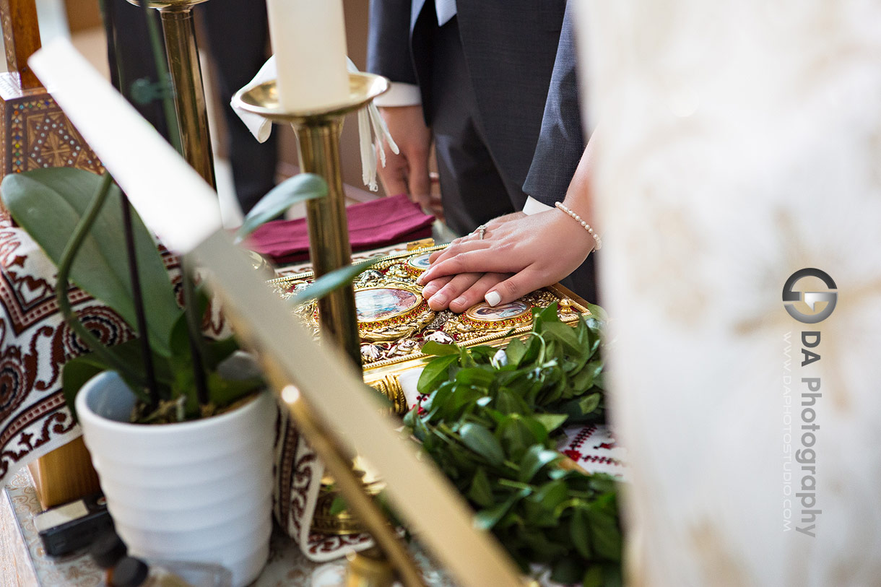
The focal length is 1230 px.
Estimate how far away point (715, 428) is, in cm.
63.8
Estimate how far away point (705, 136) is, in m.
0.615
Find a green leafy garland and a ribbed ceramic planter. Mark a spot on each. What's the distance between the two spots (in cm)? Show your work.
Green leafy garland: pixel (520, 444), depth ~ 90.1 cm
Ribbed ceramic planter: pixel (184, 478), depth ~ 82.8 cm
Difference in the image plane ~ 23.2 cm
Depth difference = 90.1 - 82.8 = 7.3 cm
Straight-line distance = sqrt(difference in the image plane**2 + depth difference**2) = sqrt(23.2**2 + 7.3**2) = 24.3 cm
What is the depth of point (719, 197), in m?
0.617
